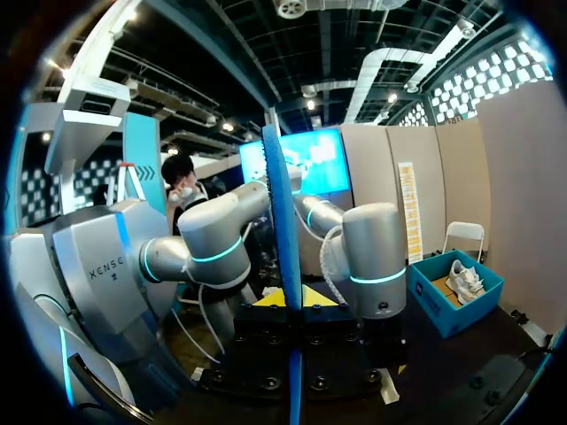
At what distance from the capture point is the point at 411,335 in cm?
46.7

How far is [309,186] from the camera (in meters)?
1.840

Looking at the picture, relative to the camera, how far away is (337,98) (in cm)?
492.7

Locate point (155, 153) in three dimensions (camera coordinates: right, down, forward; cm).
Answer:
(-194.5, -88.8, 192.9)

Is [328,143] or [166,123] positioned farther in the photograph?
[166,123]

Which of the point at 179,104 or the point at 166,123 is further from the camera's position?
the point at 166,123

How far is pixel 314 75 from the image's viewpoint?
4001 mm

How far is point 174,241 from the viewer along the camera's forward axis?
1.234 feet

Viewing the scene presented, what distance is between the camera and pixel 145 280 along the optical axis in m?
0.358

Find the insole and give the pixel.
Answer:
(282, 213)

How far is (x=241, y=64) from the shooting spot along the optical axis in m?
3.018

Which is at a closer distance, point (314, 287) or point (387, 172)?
point (314, 287)

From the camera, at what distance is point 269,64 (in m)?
3.368

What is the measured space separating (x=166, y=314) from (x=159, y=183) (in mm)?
2315

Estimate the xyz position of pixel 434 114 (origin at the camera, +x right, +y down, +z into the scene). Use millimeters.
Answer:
(4255, -3174, 3892)

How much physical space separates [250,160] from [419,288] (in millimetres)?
1778

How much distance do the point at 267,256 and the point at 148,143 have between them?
226.8 cm

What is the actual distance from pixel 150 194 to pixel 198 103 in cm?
353.6
